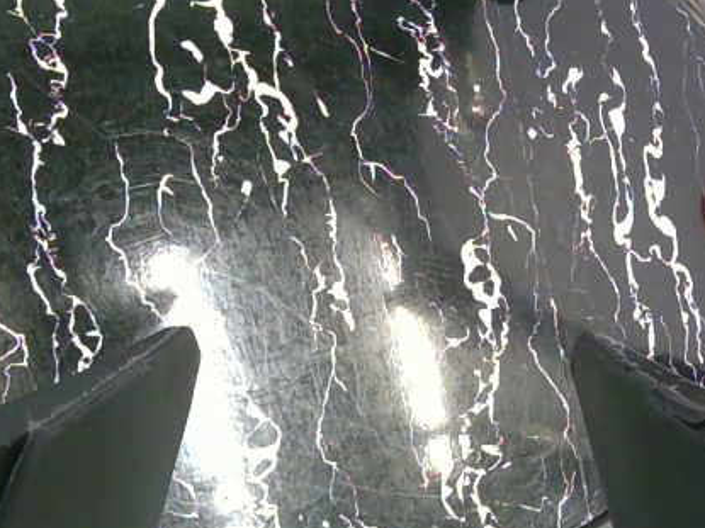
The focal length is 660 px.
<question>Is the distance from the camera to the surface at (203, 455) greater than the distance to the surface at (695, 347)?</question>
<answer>No.</answer>
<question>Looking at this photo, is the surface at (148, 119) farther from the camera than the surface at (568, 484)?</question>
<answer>No.</answer>
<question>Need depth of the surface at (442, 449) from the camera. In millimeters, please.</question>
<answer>Roughly 376 millimeters.</answer>
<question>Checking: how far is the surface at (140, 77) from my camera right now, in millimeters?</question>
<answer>Roughly 301 millimeters.</answer>
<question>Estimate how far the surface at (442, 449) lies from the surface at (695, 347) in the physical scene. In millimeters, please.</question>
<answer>Roughly 237 millimeters.</answer>
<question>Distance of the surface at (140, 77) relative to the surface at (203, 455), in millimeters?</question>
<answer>Roughly 176 millimeters.</answer>
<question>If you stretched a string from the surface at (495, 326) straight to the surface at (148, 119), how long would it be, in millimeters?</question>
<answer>Roughly 224 millimeters.</answer>
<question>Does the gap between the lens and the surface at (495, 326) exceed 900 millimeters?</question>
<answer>No.</answer>
